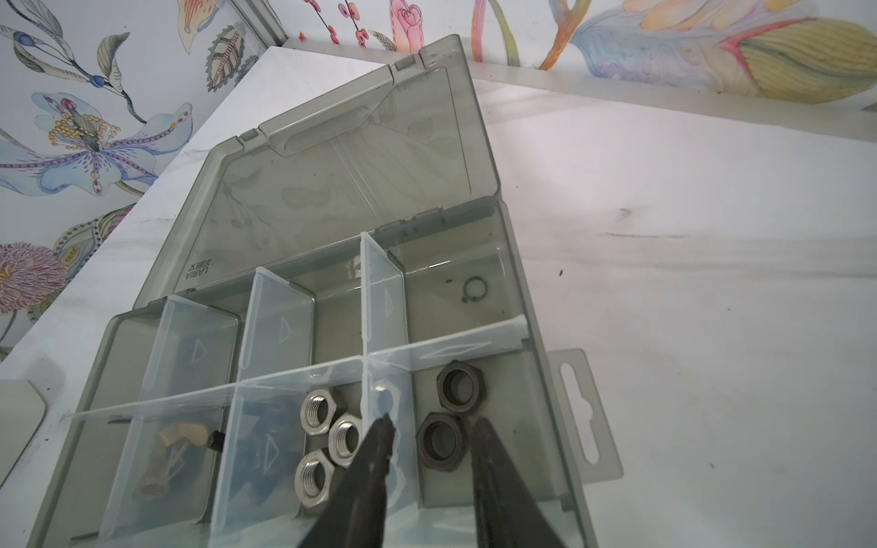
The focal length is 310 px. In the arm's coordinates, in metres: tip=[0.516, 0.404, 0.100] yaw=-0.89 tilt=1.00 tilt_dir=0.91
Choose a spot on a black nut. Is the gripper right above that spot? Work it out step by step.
Black nut: pixel (458, 402)
Going straight down, the gripper lands at: (474, 433)
Offset right in the picture ≈ -0.007 m
Offset up in the picture ≈ 0.013 m
Picture right, in the arm's axes = (cos(yaw), sin(yaw)) = (cos(-0.89), sin(-0.89)) = (0.629, -0.777)
Picture up, in the arm's axes = (-sin(yaw), cos(yaw)) = (0.777, 0.629)
Move = offset right * picture right + offset up * picture up = -0.007 * (0.629, -0.777) + 0.013 * (0.777, 0.629) = (0.006, 0.014) m
Goal = tip + move = (0.516, 0.404) + (0.006, 0.014) = (0.522, 0.418) m
Distance to move = sqrt(0.006^2 + 0.014^2) = 0.015 m
Lined up (within 0.02 m)? 0.015 < 0.02, so yes
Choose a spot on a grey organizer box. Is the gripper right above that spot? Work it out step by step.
Grey organizer box: pixel (339, 225)
Going straight down, the gripper lands at: (474, 433)
Offset right in the picture ≈ -0.099 m
Offset up in the picture ≈ 0.142 m
Picture right, in the arm's axes = (cos(yaw), sin(yaw)) = (cos(-0.89), sin(-0.89)) = (0.629, -0.777)
Picture up, in the arm's axes = (-sin(yaw), cos(yaw)) = (0.777, 0.629)
Move = offset right * picture right + offset up * picture up = -0.099 * (0.629, -0.777) + 0.142 * (0.777, 0.629) = (0.048, 0.166) m
Goal = tip + move = (0.516, 0.404) + (0.048, 0.166) = (0.564, 0.570) m
Distance to move = sqrt(0.048^2 + 0.166^2) = 0.173 m
Lined up (within 0.02 m)? 0.173 >= 0.02, so no
